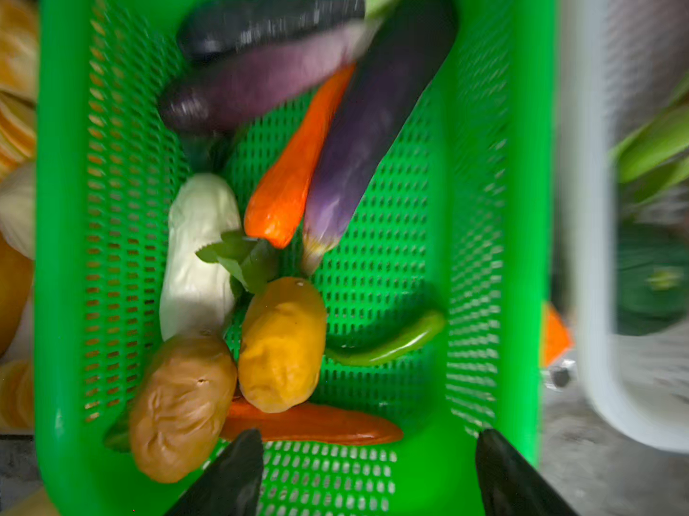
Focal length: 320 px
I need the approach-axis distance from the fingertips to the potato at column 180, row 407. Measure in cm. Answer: 6.8 centimeters
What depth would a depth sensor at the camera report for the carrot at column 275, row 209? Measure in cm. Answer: 22.1 centimeters
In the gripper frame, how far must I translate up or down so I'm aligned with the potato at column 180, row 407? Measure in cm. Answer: 6.0 centimeters down
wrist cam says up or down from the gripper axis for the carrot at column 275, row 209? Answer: up
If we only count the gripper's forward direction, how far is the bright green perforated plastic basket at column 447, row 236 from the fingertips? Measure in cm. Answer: 15.7 centimeters
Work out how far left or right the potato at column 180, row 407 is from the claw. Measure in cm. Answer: 10.6 centimeters left
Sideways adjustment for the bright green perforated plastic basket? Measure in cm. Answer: 5.9 centimeters right
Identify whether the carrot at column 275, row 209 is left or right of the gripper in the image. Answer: left
